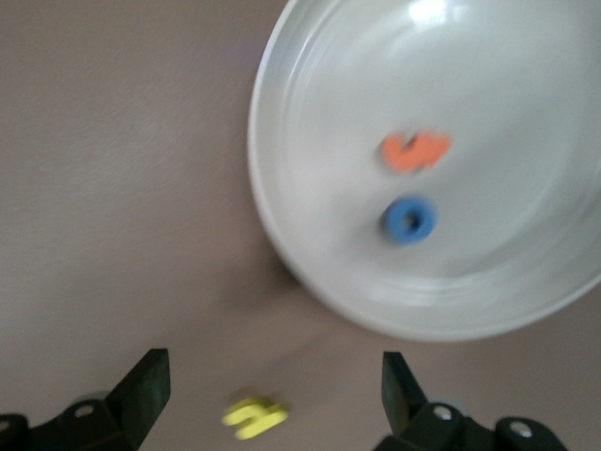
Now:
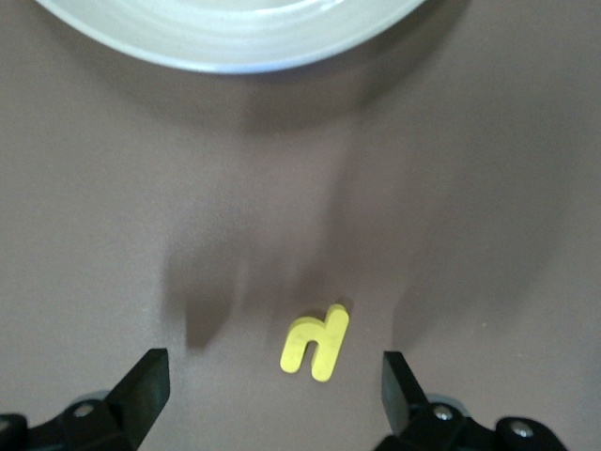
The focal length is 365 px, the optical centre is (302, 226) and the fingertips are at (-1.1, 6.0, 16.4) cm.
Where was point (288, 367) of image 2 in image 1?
[226, 422]
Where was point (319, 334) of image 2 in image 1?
[261, 416]
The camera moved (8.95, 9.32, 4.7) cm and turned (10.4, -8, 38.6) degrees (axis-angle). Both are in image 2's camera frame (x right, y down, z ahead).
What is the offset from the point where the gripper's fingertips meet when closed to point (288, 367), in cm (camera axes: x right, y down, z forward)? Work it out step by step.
In image 1: (226, 422)
Lens distortion: small
With the camera's turn undone = (226, 422) rotated by (-10.4, 8, -38.6) degrees = (448, 503)
Shift in x = 448 - 288 = 160 px
Pixels from centre = 448 - 302 = 146 px
Depth = (focal length * move right - pixels from centre * move ahead) / shift = (365 * 8.95 - 146 * 4.7) / 160 = (3266.75 - 686.2) / 160 = 2580.55 / 160 = 16.1 cm
Right of the camera = (x - centre x) * depth / focal length = (288 - 302) * 16.1 / 365 = -0.6 cm
Down from the camera = (y - centre y) * depth / focal length = (367 - 226) * 16.1 / 365 = 6.2 cm
From the fingertips = (right, down, depth) - fingertips = (-0.6, 6.2, 16.1) - (-1.1, 6.0, 16.4) = (0.5, 0.2, -0.3) cm
Between the fingers? yes
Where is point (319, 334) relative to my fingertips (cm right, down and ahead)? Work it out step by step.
In image 1: (261, 416)
Lens distortion: small
With the camera's turn undone = (261, 416) rotated by (-10.4, 8, -38.6) degrees = (476, 473)
Shift in x = 476 - 319 = 157 px
Pixels from centre = 476 - 302 = 174 px
Depth = (focal length * move right - pixels from centre * move ahead) / shift = (365 * 8.95 - 174 * 4.7) / 157 = (3266.75 - 817.8) / 157 = 2448.95 / 157 = 15.6 cm
Right of the camera = (x - centre x) * depth / focal length = (319 - 302) * 15.6 / 365 = 0.7 cm
Down from the camera = (y - centre y) * depth / focal length = (334 - 226) * 15.6 / 365 = 4.6 cm
From the fingertips = (right, down, depth) - fingertips = (0.7, 4.6, 15.6) - (-1.1, 6.0, 16.4) = (1.8, -1.4, -0.8) cm
Between the fingers? maybe
